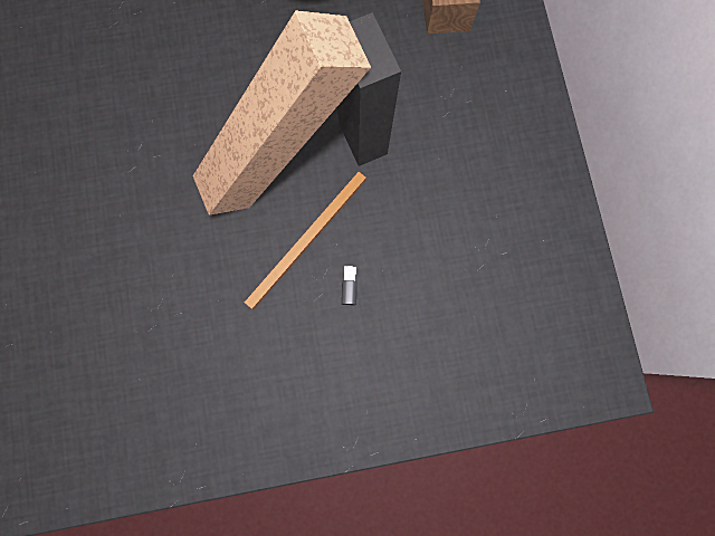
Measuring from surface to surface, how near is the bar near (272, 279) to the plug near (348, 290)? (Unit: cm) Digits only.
4.5

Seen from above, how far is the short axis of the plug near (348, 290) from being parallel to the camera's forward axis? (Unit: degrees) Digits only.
88

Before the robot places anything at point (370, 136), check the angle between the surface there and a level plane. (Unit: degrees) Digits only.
90

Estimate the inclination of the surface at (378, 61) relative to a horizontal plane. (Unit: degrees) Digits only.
0

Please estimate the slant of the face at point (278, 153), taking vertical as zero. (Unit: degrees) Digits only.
0

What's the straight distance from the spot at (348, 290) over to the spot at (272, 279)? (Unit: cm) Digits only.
8.0

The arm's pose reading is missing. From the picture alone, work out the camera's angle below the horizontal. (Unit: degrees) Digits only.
81

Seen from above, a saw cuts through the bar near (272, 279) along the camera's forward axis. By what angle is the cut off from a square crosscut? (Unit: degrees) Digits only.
50

